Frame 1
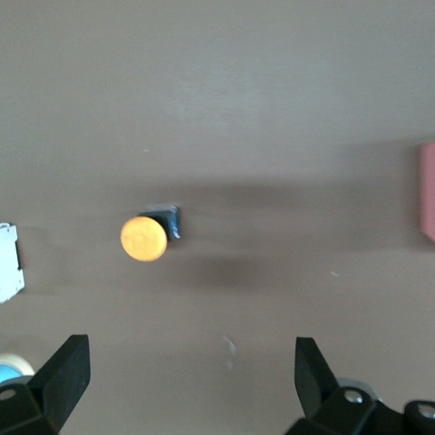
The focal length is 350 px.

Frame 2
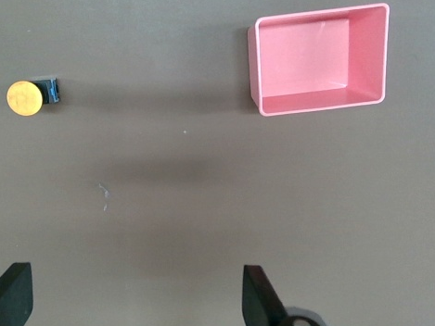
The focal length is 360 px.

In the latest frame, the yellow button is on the left.
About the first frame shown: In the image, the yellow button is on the left.
